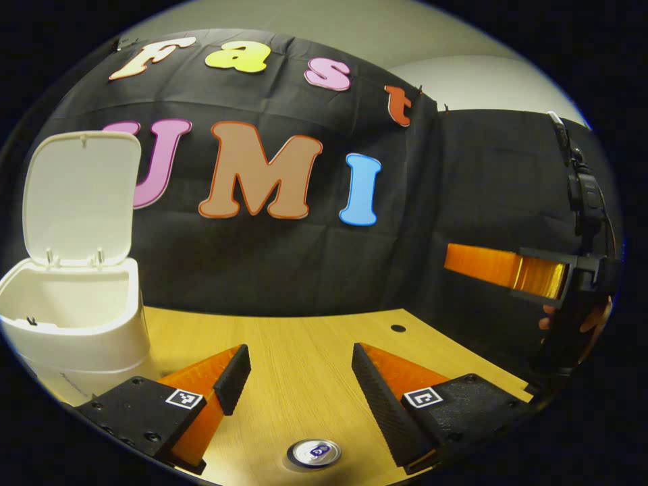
Judging by eye, pixel (426, 271) is 753 mm from the camera.
Judging by eye, the wooden desktop at (302, 364) is 373 mm from the camera.
Judging by eye, pixel (235, 291) is 622 mm from the camera.
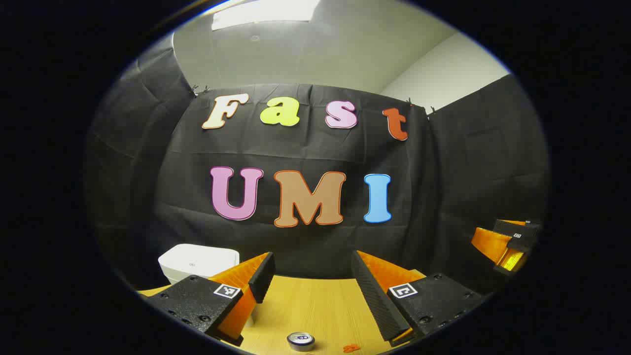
Judging by eye, pixel (304, 168) is 736 mm from the camera.
Judging by eye, pixel (323, 246) is 710 mm from the camera.
Judging by eye, pixel (335, 71) is 1540 mm from the camera.
